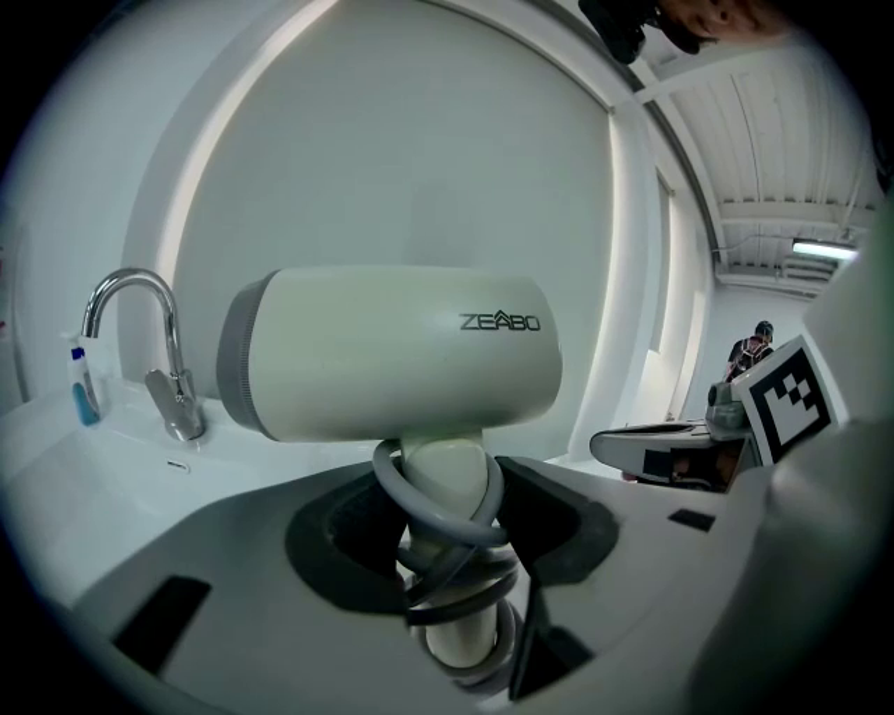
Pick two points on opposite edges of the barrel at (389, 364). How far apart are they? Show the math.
Physical span ≈ 6.4 cm
Opposite edges: (386, 267), (392, 438)
Span in pixels = √((392 - 386)² + (438 - 267)²) = 171 px
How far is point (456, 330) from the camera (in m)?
0.071
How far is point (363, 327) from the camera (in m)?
0.065
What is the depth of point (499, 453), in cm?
74.3
